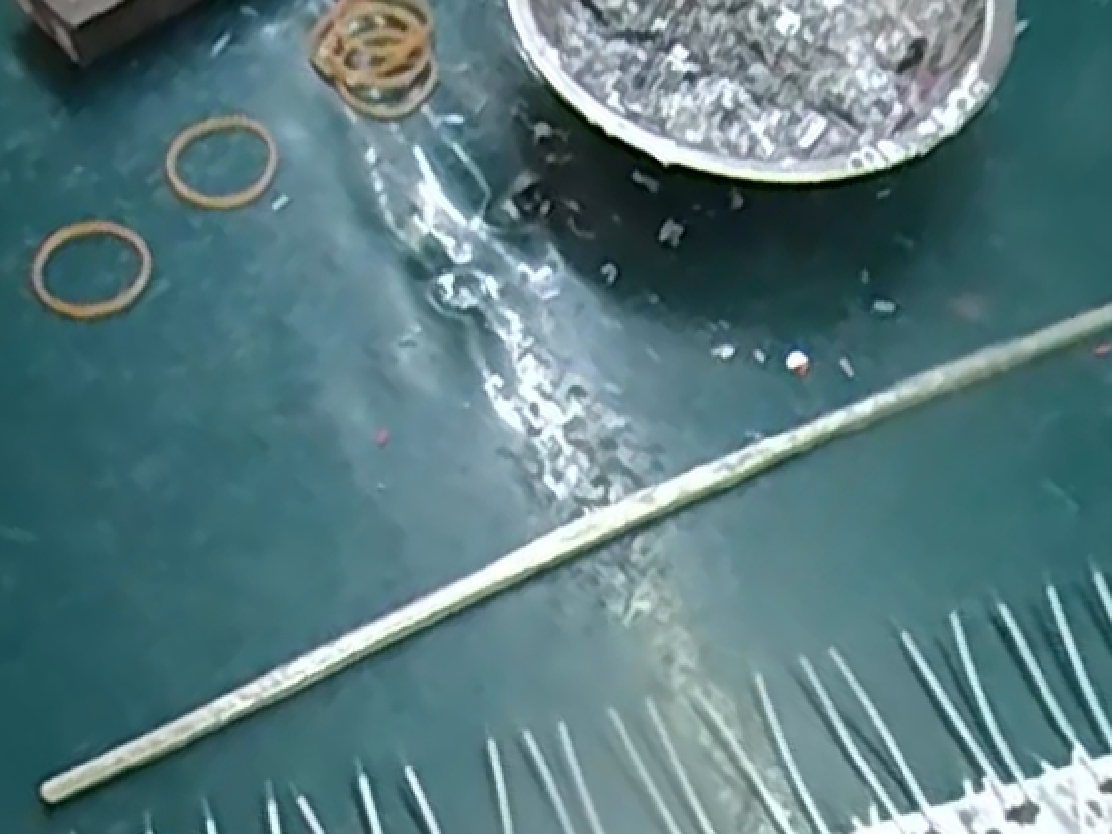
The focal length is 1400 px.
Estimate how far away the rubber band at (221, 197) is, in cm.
37.9
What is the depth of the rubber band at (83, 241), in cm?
35.9
